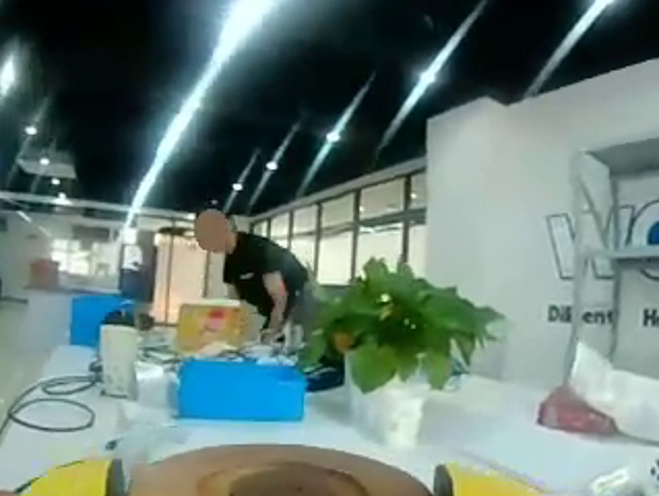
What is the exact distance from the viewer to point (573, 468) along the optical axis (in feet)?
1.620

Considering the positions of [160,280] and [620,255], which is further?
[160,280]

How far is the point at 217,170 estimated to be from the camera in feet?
18.680

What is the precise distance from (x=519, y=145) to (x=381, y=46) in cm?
129.9

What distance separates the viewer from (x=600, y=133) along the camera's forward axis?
2.502 m

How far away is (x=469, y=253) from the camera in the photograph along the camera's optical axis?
3390mm

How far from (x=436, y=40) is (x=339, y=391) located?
284.6 centimetres

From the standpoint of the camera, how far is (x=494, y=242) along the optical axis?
3214mm

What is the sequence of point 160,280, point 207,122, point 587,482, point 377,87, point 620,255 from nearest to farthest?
1. point 587,482
2. point 620,255
3. point 377,87
4. point 207,122
5. point 160,280

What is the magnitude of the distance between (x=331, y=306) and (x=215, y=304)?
689mm

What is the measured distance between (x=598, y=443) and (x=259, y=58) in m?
3.539

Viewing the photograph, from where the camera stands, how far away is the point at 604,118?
247.4 centimetres

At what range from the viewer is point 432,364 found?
74.9cm

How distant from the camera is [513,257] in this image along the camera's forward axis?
3.053m

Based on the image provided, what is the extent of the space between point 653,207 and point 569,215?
0.647m

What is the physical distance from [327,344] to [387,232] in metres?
4.381

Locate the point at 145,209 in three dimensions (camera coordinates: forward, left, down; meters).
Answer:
(5.710, 2.527, -0.540)

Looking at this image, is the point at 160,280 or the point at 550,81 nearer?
the point at 550,81

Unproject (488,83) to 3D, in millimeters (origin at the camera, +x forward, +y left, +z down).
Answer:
(3276, -1317, -1338)

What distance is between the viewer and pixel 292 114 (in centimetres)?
435.9

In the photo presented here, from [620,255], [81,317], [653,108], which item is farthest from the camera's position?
[653,108]

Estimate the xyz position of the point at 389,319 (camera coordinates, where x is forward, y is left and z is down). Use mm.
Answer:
(770, -107, 126)
